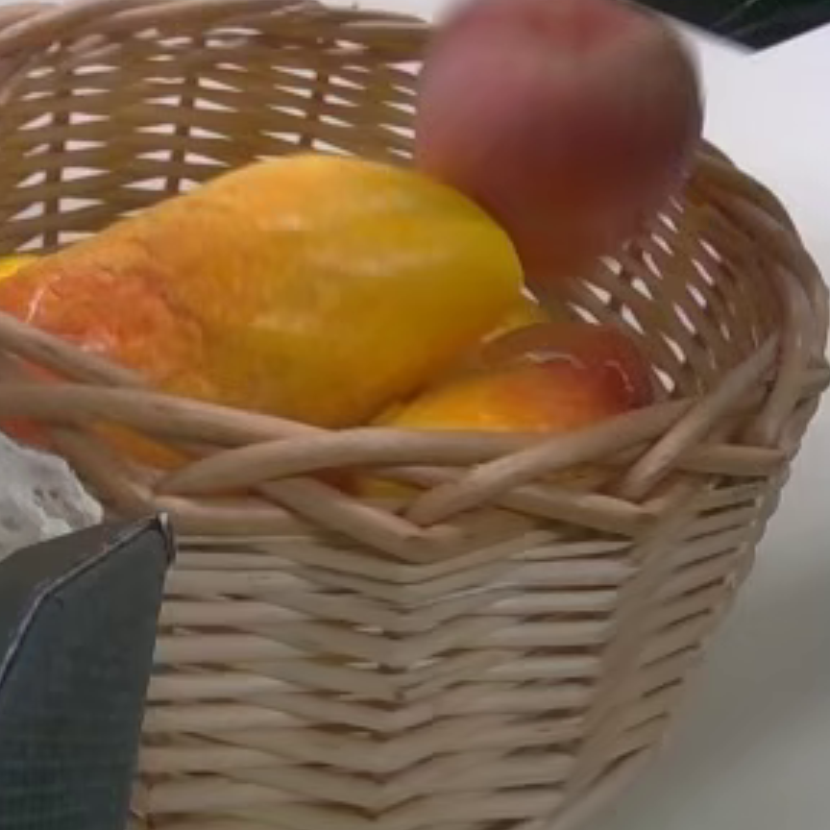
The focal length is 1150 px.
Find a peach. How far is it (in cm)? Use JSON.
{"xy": [560, 119], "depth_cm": 22.6}
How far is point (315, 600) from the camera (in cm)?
15.1
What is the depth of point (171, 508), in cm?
14.1
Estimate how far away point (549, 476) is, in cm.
15.3
